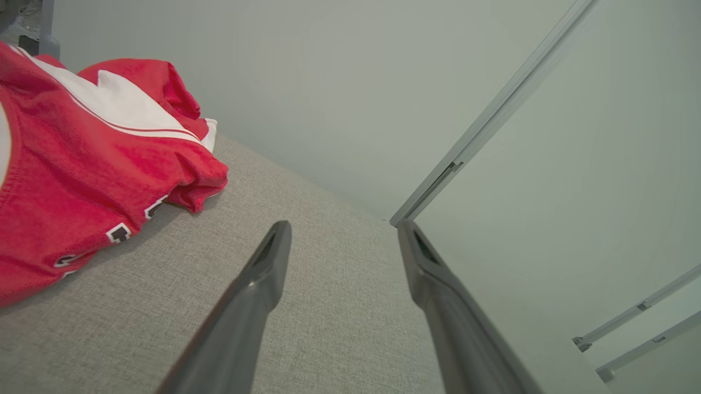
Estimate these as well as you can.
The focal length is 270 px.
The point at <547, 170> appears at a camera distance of 72.6 cm.
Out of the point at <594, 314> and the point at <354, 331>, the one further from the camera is the point at <594, 314>.
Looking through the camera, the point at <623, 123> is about 65.6 cm away.
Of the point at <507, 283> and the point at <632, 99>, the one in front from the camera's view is the point at <632, 99>.
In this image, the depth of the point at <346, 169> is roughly 73.0 cm.
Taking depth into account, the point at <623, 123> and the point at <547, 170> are 20.6 cm apart.
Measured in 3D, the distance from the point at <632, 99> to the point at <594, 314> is 84.9 cm.
